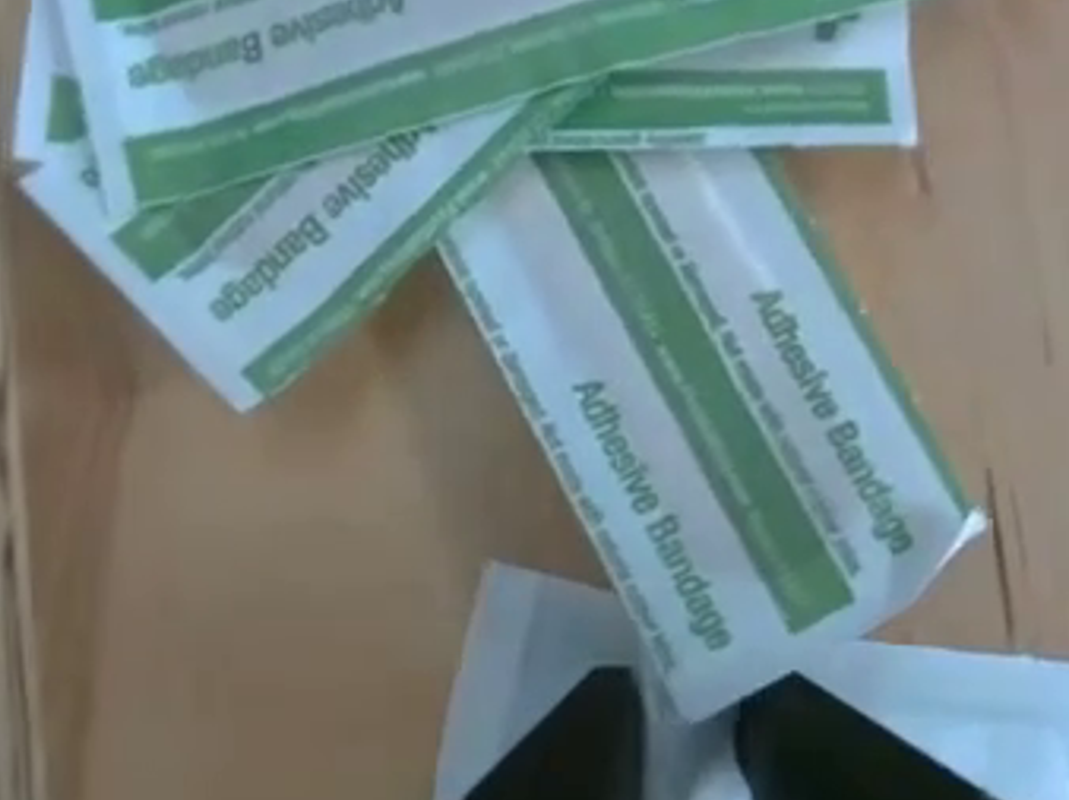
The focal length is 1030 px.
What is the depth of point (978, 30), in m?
0.09
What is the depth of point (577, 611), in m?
0.09
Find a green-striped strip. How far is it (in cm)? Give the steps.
Position in the image: (621, 241)
Endpoints: (579, 157), (824, 614)
Span in the image = sqrt((824 - 579)^2 + (614 - 157)^2) = 519 px
Actual span ≈ 4.4 cm
Depth = focal length * actual span / span in the image = 1030 * 4.4 / 519 = 8.7 cm
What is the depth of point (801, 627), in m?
0.09
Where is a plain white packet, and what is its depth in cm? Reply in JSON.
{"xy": [1019, 719], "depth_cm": 9.3}
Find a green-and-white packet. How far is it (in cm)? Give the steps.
Position in the image: (773, 510)
Endpoints: (577, 156), (845, 637)
Span in the image = sqrt((845 - 577)^2 + (637 - 156)^2) = 551 px
Actual span ≈ 4.7 cm
Depth = focal length * actual span / span in the image = 1030 * 4.7 / 551 = 8.8 cm
